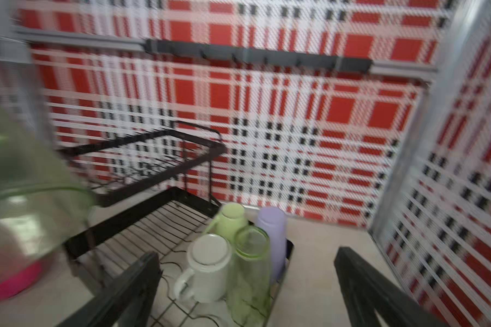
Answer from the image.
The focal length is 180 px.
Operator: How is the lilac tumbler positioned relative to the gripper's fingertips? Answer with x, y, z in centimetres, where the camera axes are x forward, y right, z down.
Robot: [27.6, 4.9, 5.4]
